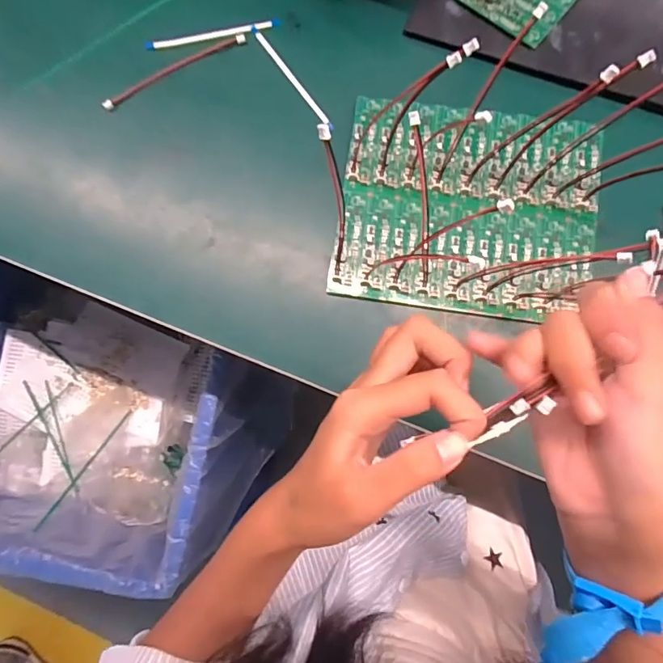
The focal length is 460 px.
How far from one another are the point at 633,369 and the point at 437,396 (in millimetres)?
81

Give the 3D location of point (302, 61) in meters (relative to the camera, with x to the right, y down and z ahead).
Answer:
(-0.024, -0.230, 0.393)

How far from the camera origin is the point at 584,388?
7.47 inches

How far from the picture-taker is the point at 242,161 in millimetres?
391

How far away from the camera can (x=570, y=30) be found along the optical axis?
375 millimetres

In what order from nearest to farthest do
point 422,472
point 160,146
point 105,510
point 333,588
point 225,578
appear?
point 422,472, point 225,578, point 333,588, point 160,146, point 105,510

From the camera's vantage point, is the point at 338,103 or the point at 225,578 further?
the point at 338,103

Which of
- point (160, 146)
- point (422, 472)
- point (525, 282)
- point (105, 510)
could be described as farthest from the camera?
point (105, 510)

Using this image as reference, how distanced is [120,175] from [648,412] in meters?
0.404

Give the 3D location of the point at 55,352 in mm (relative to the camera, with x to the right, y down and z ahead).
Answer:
(-407, 32, 681)

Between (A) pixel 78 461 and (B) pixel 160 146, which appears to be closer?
(B) pixel 160 146

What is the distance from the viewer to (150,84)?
1.296 ft

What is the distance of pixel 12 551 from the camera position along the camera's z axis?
0.495 meters

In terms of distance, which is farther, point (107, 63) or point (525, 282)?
point (107, 63)

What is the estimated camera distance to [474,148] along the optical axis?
0.369 m

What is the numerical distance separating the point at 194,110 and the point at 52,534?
1.558 ft

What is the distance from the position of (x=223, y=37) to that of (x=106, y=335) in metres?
0.449

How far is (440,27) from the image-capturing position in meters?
0.385

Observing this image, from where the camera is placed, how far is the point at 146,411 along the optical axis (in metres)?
0.648

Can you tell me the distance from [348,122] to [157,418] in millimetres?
467

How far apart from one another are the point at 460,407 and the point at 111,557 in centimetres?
48.0

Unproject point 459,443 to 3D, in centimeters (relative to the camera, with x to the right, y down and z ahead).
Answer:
(5.4, 4.7, 19.3)

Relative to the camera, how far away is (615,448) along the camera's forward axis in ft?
0.634
